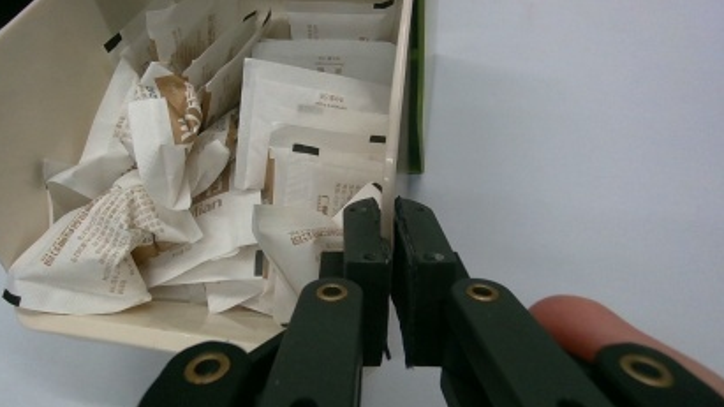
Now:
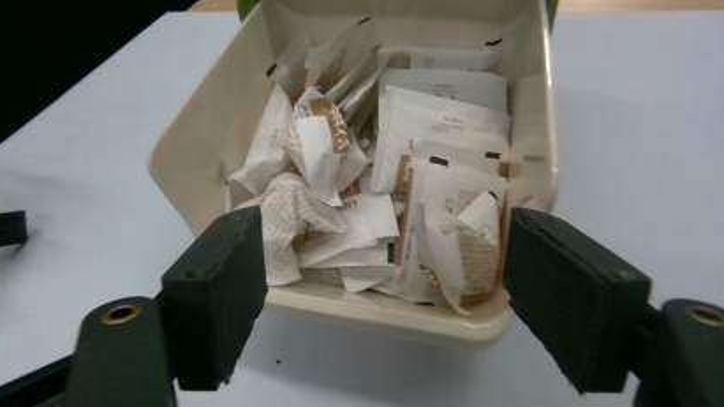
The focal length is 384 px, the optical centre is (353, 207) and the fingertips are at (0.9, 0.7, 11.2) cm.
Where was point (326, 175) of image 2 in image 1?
[168, 172]
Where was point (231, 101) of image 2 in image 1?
[47, 81]
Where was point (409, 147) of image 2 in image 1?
[271, 133]
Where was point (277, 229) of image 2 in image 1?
[106, 244]
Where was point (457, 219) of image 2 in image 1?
[328, 220]
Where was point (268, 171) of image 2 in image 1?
[111, 169]
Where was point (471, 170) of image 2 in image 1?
[352, 158]
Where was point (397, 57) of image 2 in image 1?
[278, 25]
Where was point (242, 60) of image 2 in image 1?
[57, 28]
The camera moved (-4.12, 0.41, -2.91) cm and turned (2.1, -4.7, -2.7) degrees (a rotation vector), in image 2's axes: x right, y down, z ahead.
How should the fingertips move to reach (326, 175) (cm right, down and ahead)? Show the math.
In image 1: (168, 172)
Lens distortion: small
Corrected for the turn = (168, 172) rotated by (-2.1, 4.7, 2.7) degrees = (207, 180)
Parallax in x = 207 − 326 = -119 px
Pixels from centre = 207 − 353 = -146 px
Depth = (focal length × move right − pixels from centre × move ahead) ÷ parallax = (384 × (-4.12) − (-146) × (-2.91)) ÷ (-119) = (-1582.08 − 424.86) ÷ (-119) = -2006.94 ÷ (-119) = 16.9 cm
Right of the camera = (x − centre x) × depth ÷ focal length = (326 − 353) × 16.9 ÷ 384 = -1.2 cm
Down from the camera = (y − centre y) × depth ÷ focal length = (175 − 207) × 16.9 ÷ 384 = -1.4 cm
Offset = (right, down, depth) − fingertips = (-1.2, -1.4, 16.9) − (0.9, 0.7, 11.2) = (-2.1, -2.1, 5.7) cm
Between the fingers? no
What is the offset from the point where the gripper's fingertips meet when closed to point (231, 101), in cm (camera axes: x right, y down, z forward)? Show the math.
In image 1: (47, 81)
Lens distortion: small
Corrected for the turn = (47, 81) rotated by (-2.1, 4.7, 2.7) degrees = (104, 91)
Parallax in x = 104 − 231 = -127 px
Pixels from centre = 104 − 353 = -249 px
Depth = (focal length × move right − pixels from centre × move ahead) ÷ parallax = (384 × (-4.12) − (-249) × (-2.91)) ÷ (-127) = (-1582.08 − 724.59) ÷ (-127) = -2306.67 ÷ (-127) = 18.2 cm
Right of the camera = (x − centre x) × depth ÷ focal length = (231 − 353) × 18.2 ÷ 384 = -5.8 cm
Down from the camera = (y − centre y) × depth ÷ focal length = (101 − 207) × 18.2 ÷ 384 = -5.0 cm
Offset = (right, down, depth) − fingertips = (-5.8, -5.0, 18.2) − (0.9, 0.7, 11.2) = (-6.7, -5.7, 7.0) cm
Between the fingers? no
